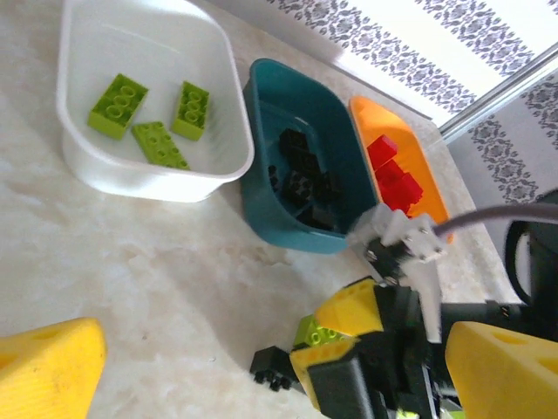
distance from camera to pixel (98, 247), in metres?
0.271 metres
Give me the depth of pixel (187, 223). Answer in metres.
0.327 metres
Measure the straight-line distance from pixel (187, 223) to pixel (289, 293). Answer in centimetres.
12.5 centimetres
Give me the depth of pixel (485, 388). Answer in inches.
3.1 inches
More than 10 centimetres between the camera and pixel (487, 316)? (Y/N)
Y
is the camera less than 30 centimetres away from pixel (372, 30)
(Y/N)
N
